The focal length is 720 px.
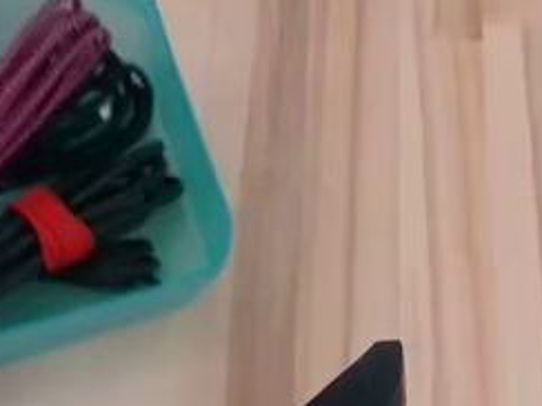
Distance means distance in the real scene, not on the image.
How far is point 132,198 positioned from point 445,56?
173 millimetres

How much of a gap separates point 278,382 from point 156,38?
0.149 metres

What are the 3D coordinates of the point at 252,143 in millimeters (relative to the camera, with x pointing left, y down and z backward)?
(7, -27, -342)

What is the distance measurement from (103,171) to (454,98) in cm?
17.0

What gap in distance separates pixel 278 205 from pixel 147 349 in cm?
8.3

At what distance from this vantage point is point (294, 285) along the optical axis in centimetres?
32.0

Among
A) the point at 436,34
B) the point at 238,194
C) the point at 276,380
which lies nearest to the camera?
the point at 276,380

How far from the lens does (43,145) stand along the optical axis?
0.308 m

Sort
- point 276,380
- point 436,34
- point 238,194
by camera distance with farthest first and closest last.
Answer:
point 436,34 → point 238,194 → point 276,380

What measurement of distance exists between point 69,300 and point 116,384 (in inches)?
1.51

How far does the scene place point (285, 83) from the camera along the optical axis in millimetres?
354

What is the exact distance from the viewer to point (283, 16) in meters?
0.366

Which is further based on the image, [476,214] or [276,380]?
[476,214]

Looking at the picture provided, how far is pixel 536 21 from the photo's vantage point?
376 mm

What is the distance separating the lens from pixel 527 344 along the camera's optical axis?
12.42 inches

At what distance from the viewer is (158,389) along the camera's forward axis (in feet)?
0.992

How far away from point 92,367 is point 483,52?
24.0cm

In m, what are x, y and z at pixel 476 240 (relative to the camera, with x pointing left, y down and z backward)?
(-0.098, 0.018, -0.332)

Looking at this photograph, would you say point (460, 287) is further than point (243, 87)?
No

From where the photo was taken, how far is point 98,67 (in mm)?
316

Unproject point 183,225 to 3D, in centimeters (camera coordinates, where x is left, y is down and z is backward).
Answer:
(3.5, 1.0, -31.9)

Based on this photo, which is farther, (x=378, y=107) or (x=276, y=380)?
(x=378, y=107)

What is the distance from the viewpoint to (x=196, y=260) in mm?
316
